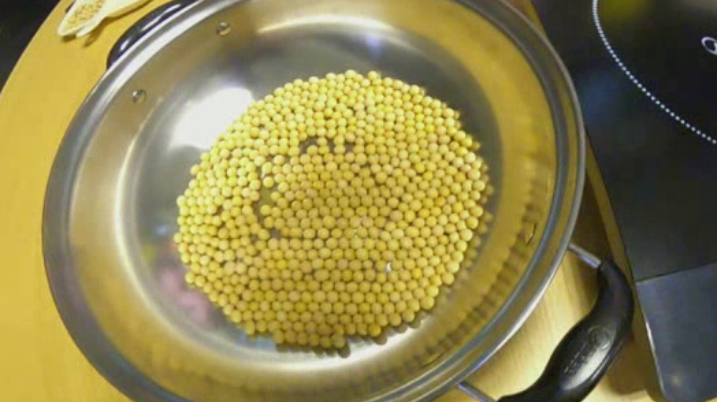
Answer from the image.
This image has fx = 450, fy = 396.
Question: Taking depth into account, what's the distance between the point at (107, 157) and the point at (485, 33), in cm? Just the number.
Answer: 23.1

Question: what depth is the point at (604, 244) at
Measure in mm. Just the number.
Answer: 204

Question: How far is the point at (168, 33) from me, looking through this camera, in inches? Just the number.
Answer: 9.2

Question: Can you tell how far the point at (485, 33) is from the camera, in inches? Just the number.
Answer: 8.2

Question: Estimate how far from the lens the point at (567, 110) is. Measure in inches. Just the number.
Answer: 6.5

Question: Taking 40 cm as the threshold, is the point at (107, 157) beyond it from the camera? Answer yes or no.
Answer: no

